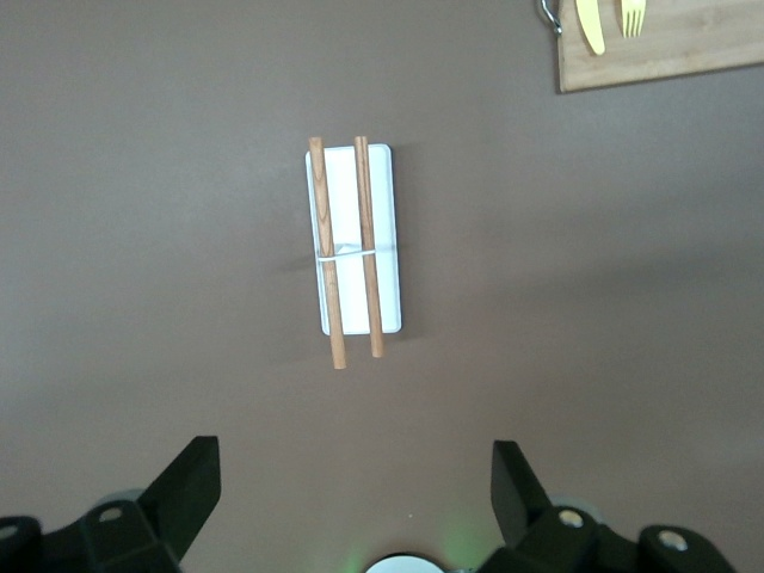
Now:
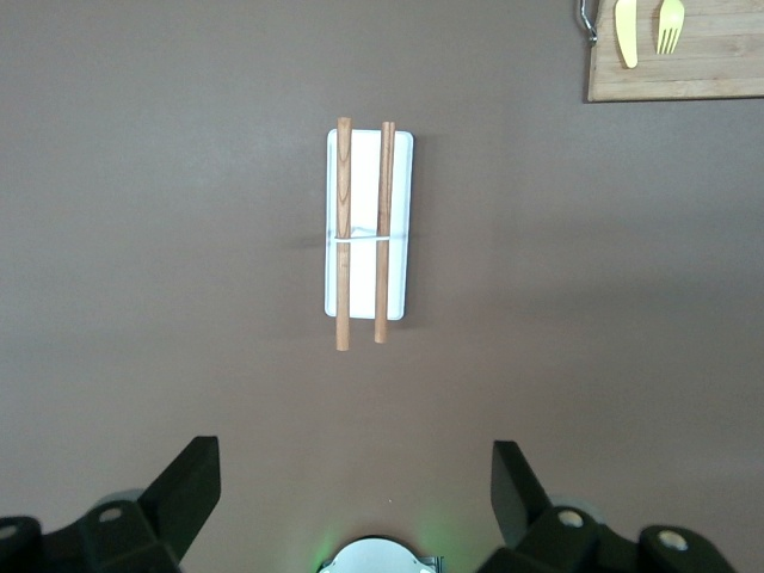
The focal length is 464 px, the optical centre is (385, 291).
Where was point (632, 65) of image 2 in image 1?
[600, 51]
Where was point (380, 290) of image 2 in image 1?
[372, 304]
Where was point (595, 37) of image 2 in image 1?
[559, 28]
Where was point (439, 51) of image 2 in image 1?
[406, 61]
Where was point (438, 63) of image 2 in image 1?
[406, 73]
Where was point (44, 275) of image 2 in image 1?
[46, 324]
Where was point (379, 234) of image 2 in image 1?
[364, 248]
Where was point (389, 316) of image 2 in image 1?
[385, 330]
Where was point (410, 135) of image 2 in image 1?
[386, 147]
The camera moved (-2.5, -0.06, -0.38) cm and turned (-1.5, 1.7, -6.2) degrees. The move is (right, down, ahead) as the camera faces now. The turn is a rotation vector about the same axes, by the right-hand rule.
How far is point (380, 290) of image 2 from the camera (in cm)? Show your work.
Match in image 1: (372, 304)
Lens distortion: small
With the camera's turn undone = (372, 304) rotated by (1.5, -1.7, 6.2) degrees = (358, 290)
Parallax in x = 358 − 380 = -22 px
Pixels from centre = 358 − 385 = -27 px
Depth = (focal length × move right − pixels from centre × move ahead) ÷ parallax = (464 × (-2.5) − (-27) × (-0.38)) ÷ (-22) = (-1160 − 10.26) ÷ (-22) = -1170.26 ÷ (-22) = 53.2 cm
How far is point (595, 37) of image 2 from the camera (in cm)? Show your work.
Match in image 1: (559, 28)
Lens distortion: small
With the camera's turn undone = (559, 28) rotated by (1.5, -1.7, 6.2) degrees = (574, 35)
Parallax in x = 574 − 595 = -21 px
Pixels from centre = 574 − 385 = 189 px
Depth = (focal length × move right − pixels from centre × move ahead) ÷ parallax = (464 × (-2.5) − 189 × (-0.38)) ÷ (-21) = (-1160 − (-71.82)) ÷ (-21) = -1088.18 ÷ (-21) = 51.8 cm
